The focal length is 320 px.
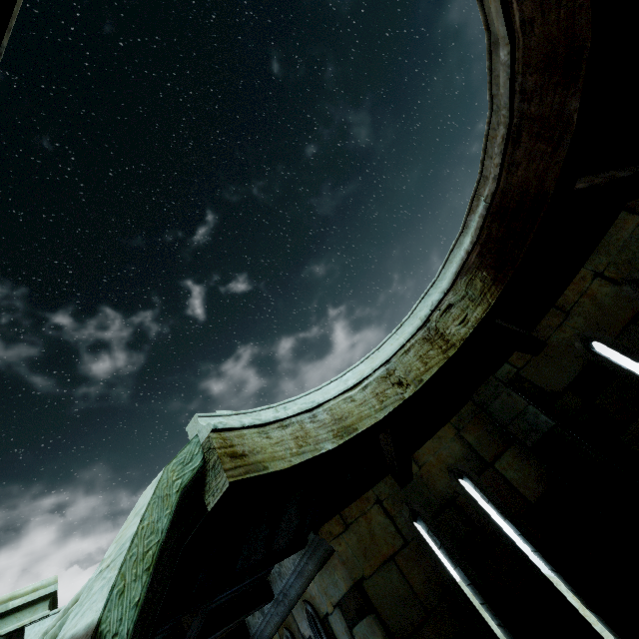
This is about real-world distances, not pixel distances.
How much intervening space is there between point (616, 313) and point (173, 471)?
215 inches

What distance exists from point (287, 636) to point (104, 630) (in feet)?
19.0

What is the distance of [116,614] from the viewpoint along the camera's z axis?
1.26 m

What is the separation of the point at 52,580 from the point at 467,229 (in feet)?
17.1

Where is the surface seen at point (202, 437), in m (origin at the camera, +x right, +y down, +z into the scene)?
(-0.87, 0.88, 2.37)

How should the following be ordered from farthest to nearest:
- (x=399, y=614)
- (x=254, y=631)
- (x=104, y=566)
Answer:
(x=254, y=631) → (x=399, y=614) → (x=104, y=566)

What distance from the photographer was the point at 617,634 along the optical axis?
11.4 feet

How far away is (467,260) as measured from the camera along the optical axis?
2934 mm

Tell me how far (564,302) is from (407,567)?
432 centimetres

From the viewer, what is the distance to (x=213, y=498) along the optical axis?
2.11 meters

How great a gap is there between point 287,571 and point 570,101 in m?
6.43

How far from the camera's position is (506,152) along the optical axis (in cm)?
237

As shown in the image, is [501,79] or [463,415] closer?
[501,79]

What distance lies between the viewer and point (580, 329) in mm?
4527

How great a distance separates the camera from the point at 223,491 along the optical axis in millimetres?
2070

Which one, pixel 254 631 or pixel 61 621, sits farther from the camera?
pixel 254 631

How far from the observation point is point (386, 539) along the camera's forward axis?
450 centimetres

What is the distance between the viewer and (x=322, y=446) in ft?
8.63

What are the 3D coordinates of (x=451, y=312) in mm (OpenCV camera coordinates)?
(1248, -71, 3014)

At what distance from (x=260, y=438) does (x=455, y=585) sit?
3.60m

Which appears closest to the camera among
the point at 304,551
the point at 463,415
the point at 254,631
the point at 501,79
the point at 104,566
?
the point at 104,566

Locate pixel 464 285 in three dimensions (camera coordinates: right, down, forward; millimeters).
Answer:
(1347, -319, 2963)

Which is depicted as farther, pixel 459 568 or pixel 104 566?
pixel 459 568
